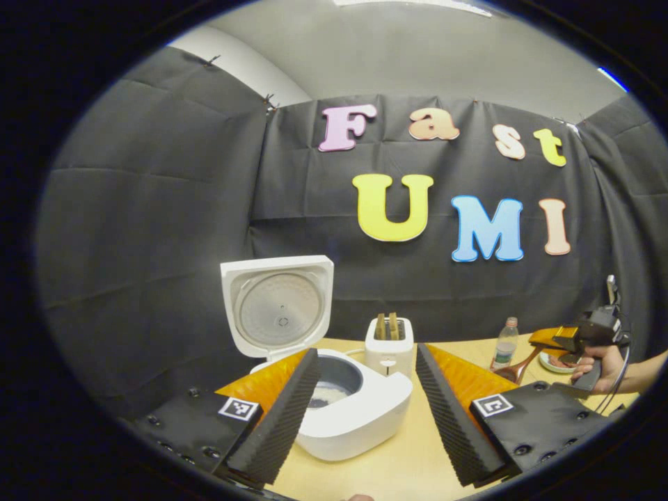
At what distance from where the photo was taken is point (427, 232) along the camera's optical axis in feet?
2.91

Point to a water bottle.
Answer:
(505, 344)

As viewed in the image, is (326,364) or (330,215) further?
(330,215)

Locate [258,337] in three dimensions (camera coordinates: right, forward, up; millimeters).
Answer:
(-181, 458, -225)

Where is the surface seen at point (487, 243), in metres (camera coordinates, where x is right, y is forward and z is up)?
(0.661, 0.797, 0.037)

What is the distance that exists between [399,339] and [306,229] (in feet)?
2.20

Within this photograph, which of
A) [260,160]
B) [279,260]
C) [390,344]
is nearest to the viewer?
[279,260]

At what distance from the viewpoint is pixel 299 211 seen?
1021 mm

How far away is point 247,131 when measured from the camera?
976mm

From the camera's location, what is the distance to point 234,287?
38.9 cm

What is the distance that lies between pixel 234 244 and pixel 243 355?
24.40 inches

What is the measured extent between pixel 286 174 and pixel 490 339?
4.335ft

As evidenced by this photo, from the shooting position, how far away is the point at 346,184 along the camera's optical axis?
971 mm

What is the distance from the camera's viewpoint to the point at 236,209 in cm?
98.0

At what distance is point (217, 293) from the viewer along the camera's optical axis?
871mm

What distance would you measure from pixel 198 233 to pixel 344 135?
33.48 inches

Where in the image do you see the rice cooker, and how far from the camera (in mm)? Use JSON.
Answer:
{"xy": [348, 410], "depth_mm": 268}

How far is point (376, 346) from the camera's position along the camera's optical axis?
1.769 feet

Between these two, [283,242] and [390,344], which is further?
[283,242]

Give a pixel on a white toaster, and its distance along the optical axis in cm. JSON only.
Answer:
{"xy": [390, 344], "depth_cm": 53.6}
